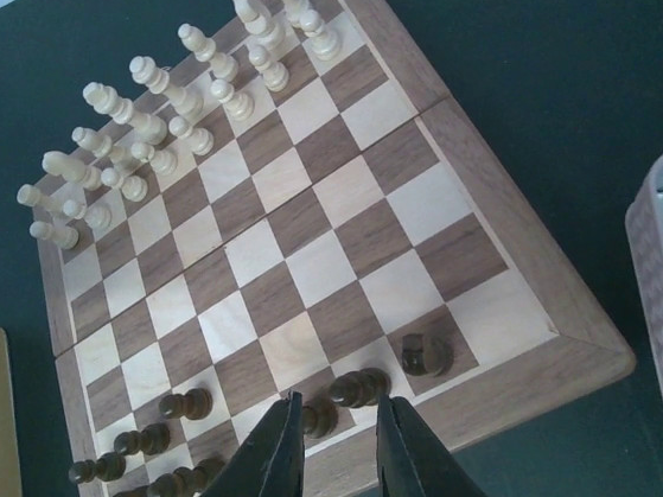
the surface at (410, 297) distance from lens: 8.3 inches.
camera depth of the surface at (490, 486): 7.8 inches.
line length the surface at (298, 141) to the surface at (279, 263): 2.7 inches.
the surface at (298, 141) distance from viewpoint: 10.2 inches.
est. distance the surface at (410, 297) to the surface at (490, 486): 3.5 inches.
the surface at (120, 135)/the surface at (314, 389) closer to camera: The surface at (314, 389).
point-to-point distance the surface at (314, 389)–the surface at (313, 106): 6.0 inches.
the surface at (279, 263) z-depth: 9.6 inches.
